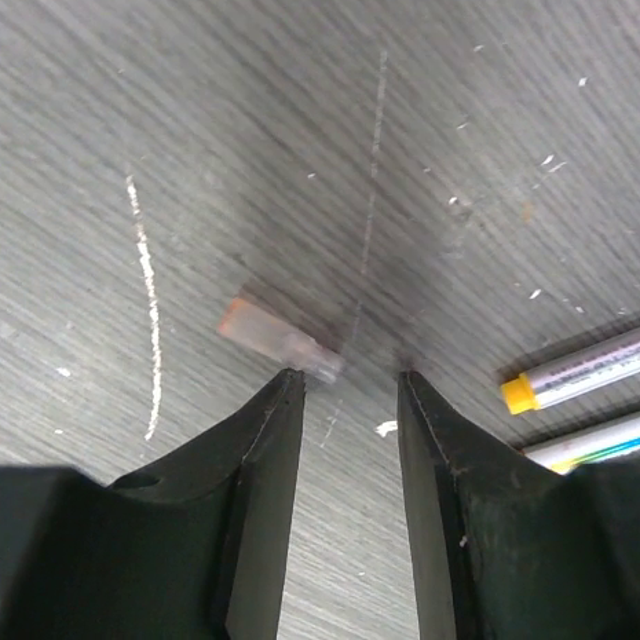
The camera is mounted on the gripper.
Q: Rotate this image 180 degrees: would the small translucent pen cap at [247, 324] then appear lower than the white scratch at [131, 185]?
A: no
Q: Measuring sideways from the white scratch, which edge of the frame, left or right, could a ruler reach only in the longest distance?
A: right
Q: If a tool must reach the white scratch from the side facing the small translucent pen cap at [247, 324], is that right or left, from the camera's view?
A: right
Q: If y counts upward from the bottom of the image, does max(y of the small translucent pen cap at [247, 324], y of the white scratch) equal the y of the small translucent pen cap at [247, 324]?
A: no
